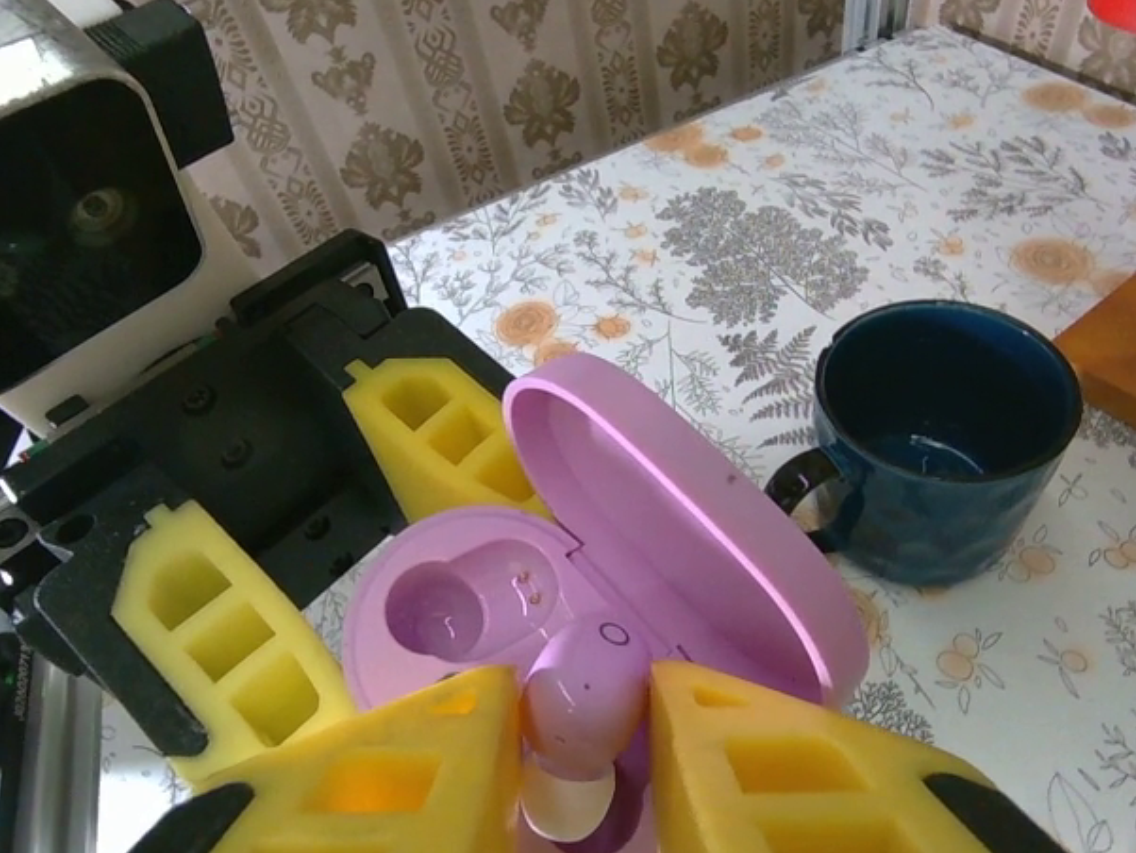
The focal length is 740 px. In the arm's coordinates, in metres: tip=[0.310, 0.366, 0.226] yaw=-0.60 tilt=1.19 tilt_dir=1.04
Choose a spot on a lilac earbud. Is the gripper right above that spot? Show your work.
Lilac earbud: at (584, 701)
Going straight down, the gripper lands at: (584, 699)
Offset right in the picture: about 0.001 m
Offset up in the picture: about -0.004 m
Picture right, in the arm's axes = (cos(yaw), sin(yaw)) = (cos(-0.60), sin(-0.60)) = (0.825, -0.565)
Picture up, in the arm's axes = (-sin(yaw), cos(yaw)) = (0.565, 0.825)
Move = offset right * picture right + offset up * picture up = 0.001 * (0.825, -0.565) + (-0.004) * (0.565, 0.825) = (-0.001, -0.004) m
New position = tip + move = (0.310, 0.366) + (-0.001, -0.004) = (0.309, 0.362) m
Length of the move = sqrt((-0.001)^2 + (-0.004)^2) = 0.004 m
Lined up (within 0.02 m)? 0.004 < 0.02, so yes
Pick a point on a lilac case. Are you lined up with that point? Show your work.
Lilac case: at (665, 540)
Going straight down, the gripper lands at: (584, 699)
Offset right in the picture: about 0.012 m
Offset up in the picture: about 0.027 m
Picture right, in the arm's axes = (cos(yaw), sin(yaw)) = (cos(-0.60), sin(-0.60)) = (0.825, -0.565)
Picture up, in the arm's axes = (-sin(yaw), cos(yaw)) = (0.565, 0.825)
Move = offset right * picture right + offset up * picture up = 0.012 * (0.825, -0.565) + 0.027 * (0.565, 0.825) = (0.025, 0.015) m
New position = tip + move = (0.310, 0.366) + (0.025, 0.015) = (0.335, 0.381) m
Length of the move = sqrt(0.025^2 + 0.015^2) = 0.029 m
Lined up (within 0.02 m)? 0.029 >= 0.02, so no
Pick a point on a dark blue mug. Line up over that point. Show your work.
Dark blue mug: at (950, 404)
Going straight down, the gripper lands at: (584, 699)
Offset right in the picture: about 0.137 m
Offset up in the picture: about 0.181 m
Picture right, in the arm's axes = (cos(yaw), sin(yaw)) = (cos(-0.60), sin(-0.60)) = (0.825, -0.565)
Picture up, in the arm's axes = (-sin(yaw), cos(yaw)) = (0.565, 0.825)
Move = offset right * picture right + offset up * picture up = 0.137 * (0.825, -0.565) + 0.181 * (0.565, 0.825) = (0.215, 0.072) m
New position = tip + move = (0.310, 0.366) + (0.215, 0.072) = (0.525, 0.438) m
Length of the move = sqrt(0.215^2 + 0.072^2) = 0.227 m
Lined up before the move (within 0.02 m)? 0.227 >= 0.02, so no
